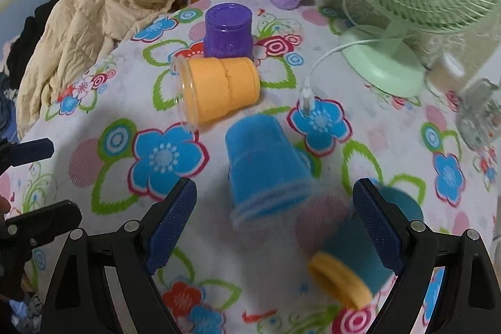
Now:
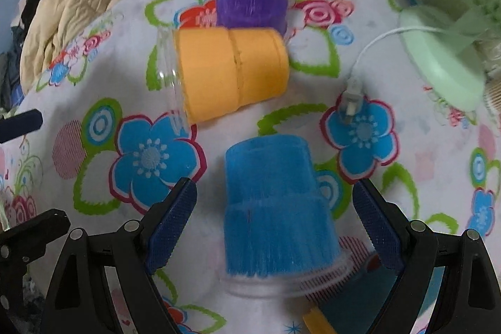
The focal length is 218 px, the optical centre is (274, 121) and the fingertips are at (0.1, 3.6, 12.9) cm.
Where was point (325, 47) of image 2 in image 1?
[283, 69]
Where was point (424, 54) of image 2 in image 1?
[363, 61]
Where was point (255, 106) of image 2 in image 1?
[238, 113]
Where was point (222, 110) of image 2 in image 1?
[219, 111]
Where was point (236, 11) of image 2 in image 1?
[220, 48]
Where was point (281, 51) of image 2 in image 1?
[254, 72]
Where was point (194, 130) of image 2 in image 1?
[196, 134]
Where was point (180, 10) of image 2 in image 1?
[171, 53]
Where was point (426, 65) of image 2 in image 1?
[366, 69]
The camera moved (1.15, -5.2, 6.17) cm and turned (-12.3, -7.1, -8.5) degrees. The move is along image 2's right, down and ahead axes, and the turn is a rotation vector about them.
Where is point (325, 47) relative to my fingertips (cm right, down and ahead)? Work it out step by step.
Same point in image 1: (283, 69)
Lens distortion: too large to triangulate
Estimated depth: about 20.3 cm
Right of the camera: about 5.1 cm
Down from the camera: about -7.4 cm
From the fingertips = (right, down, depth) - fingertips = (5.1, -7.4, 20.3) - (0.1, 3.6, 12.9) = (5.0, -11.0, 7.4) cm
Would closing now pinch that exact spot? no
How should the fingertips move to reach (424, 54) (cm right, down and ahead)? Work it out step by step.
Same point in image 1: (363, 61)
Lens distortion: too large to triangulate
Estimated depth: about 20.4 cm
Right of the camera: about 17.9 cm
Down from the camera: about -8.0 cm
From the fingertips = (right, down, depth) - fingertips = (17.9, -8.0, 20.4) - (0.1, 3.6, 12.9) = (17.8, -11.6, 7.5) cm
Would closing now pinch that exact spot? no
